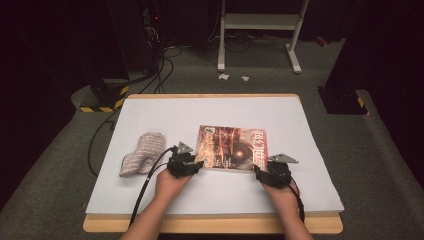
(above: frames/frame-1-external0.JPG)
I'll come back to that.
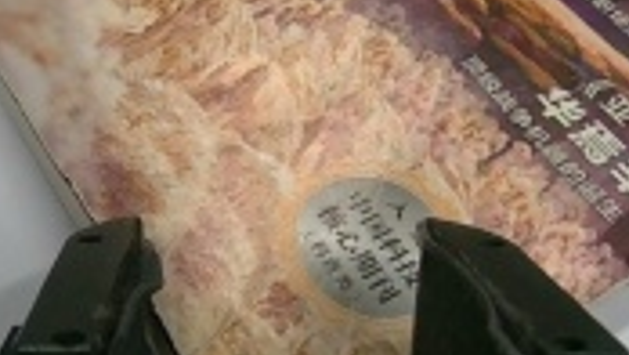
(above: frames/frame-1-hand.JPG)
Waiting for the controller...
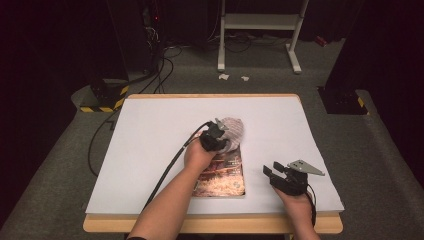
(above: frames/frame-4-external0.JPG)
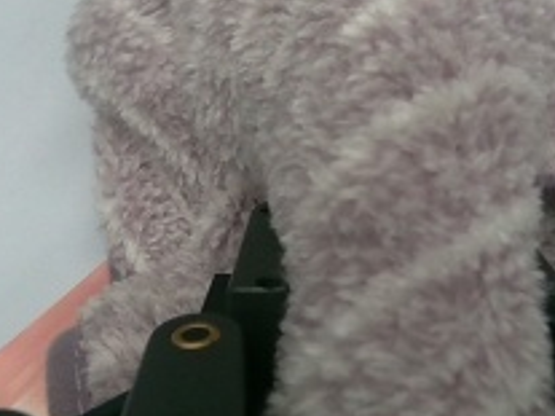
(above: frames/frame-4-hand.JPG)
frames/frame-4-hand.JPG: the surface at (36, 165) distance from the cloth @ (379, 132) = 11.7 centimetres
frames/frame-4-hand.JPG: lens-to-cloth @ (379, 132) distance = 7.1 centimetres
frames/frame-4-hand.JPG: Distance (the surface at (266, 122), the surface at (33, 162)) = 9.7 centimetres
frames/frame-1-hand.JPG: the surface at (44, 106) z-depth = 13.0 centimetres
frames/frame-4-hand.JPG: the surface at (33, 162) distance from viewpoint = 15.9 centimetres
